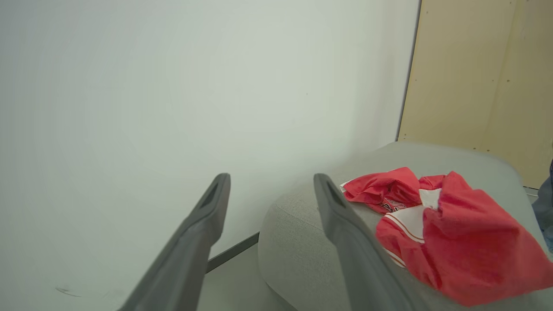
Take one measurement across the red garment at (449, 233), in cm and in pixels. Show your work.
True size: about 16.8 cm
Edges: (417, 277), (482, 190)
Apparent size = sqrt((482 - 417)^2 + (277 - 190)^2) = 109 px
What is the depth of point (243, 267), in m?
0.829
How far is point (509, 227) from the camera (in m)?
0.252
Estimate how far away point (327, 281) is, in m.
0.439
